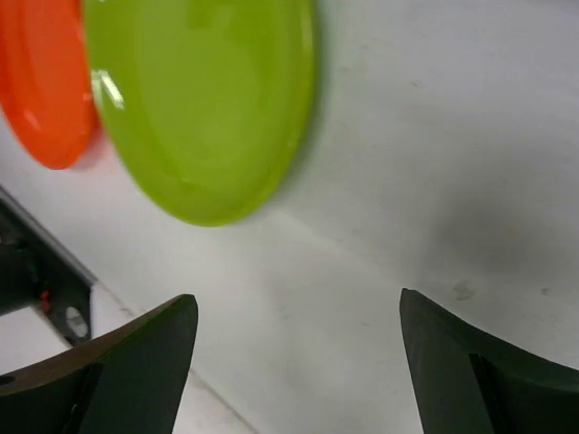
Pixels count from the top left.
Tell me the gap between the fingertips and the orange plate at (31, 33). Use centimeters. Reply in plain English. 27.9 cm in a straight line.
